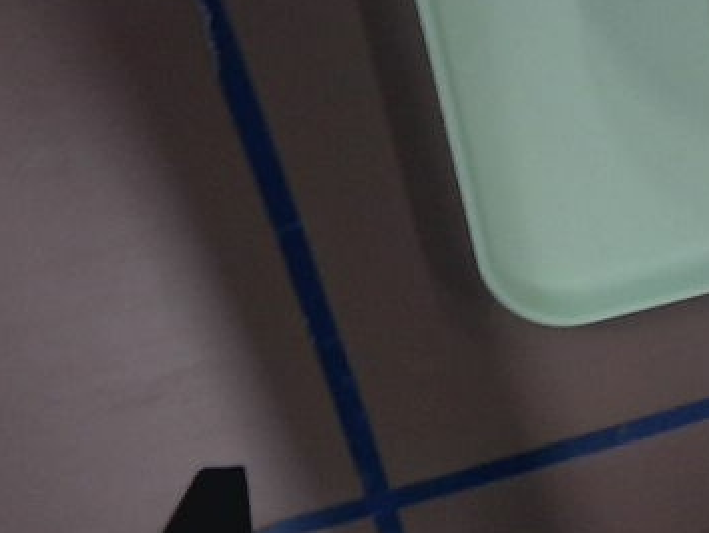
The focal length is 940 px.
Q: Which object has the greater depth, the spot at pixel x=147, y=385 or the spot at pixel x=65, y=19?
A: the spot at pixel x=147, y=385
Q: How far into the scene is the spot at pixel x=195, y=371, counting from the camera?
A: 34.3 cm
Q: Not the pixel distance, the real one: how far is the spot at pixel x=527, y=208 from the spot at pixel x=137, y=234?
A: 13.3 cm
